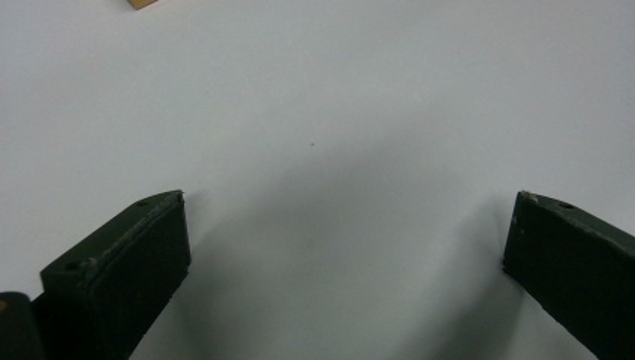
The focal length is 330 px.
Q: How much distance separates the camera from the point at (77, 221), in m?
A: Roughly 0.108 m.
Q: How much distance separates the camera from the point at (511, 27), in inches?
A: I'd say 5.6 in.
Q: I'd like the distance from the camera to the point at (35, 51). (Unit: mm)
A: The point at (35, 51) sits about 140 mm away.
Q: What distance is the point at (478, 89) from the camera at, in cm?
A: That's 12.8 cm.
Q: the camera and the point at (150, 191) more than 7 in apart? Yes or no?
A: no
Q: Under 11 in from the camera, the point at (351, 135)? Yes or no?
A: yes
